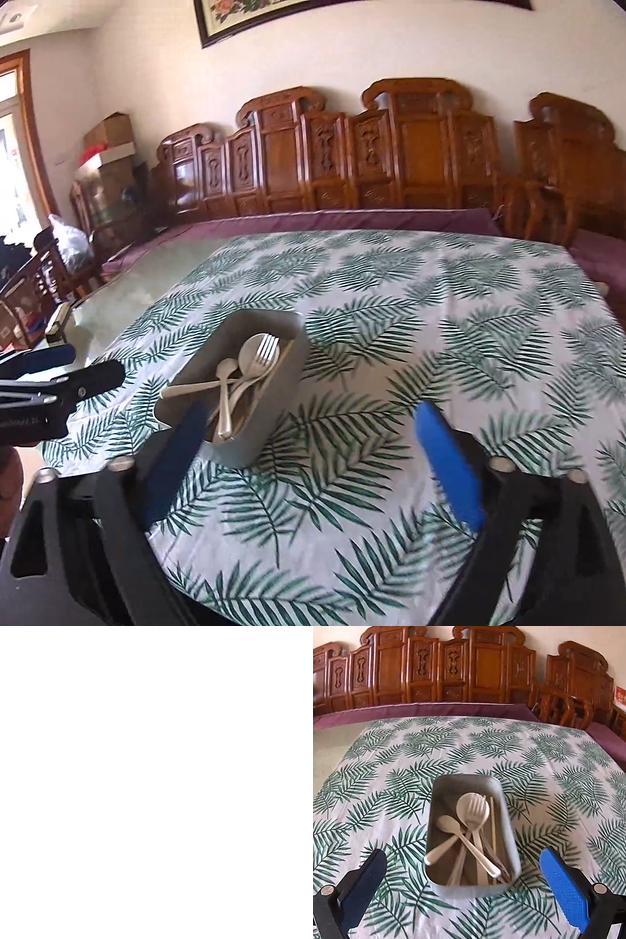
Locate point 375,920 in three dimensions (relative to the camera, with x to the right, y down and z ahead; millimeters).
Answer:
(-128, 186, 187)

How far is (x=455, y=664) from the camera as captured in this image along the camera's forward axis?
1.159m

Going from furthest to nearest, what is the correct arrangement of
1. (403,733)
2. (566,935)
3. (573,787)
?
(403,733) > (573,787) > (566,935)

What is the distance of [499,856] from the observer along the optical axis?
28.5cm

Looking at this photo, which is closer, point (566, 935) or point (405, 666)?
point (566, 935)

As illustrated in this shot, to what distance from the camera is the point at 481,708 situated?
1163 millimetres

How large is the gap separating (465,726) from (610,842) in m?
0.571

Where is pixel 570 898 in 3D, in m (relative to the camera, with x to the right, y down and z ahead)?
(0.050, 0.055, 0.071)

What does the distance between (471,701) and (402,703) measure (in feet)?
1.661

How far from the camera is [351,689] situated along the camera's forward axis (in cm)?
114.9

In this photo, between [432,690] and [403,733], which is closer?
[403,733]

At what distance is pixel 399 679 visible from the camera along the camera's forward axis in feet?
3.848

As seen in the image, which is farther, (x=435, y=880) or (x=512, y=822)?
(x=512, y=822)

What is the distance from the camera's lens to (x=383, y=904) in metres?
0.208

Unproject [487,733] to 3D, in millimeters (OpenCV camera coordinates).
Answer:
(63, -167, 629)

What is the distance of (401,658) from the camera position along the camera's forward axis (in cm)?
110.0

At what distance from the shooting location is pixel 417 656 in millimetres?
1108

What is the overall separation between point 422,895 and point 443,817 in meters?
0.136

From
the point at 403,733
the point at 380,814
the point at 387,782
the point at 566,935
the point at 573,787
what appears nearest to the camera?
the point at 566,935

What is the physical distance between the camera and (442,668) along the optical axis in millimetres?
1167

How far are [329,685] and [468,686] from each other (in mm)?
1146

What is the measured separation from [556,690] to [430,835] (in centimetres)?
104.0

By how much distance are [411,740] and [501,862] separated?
17.49 inches
